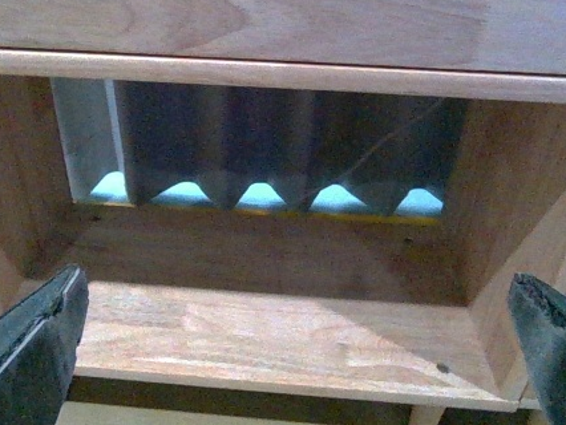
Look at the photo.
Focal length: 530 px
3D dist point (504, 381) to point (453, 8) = 0.40 metres
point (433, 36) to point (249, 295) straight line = 0.42 metres
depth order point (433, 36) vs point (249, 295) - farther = Point (249, 295)
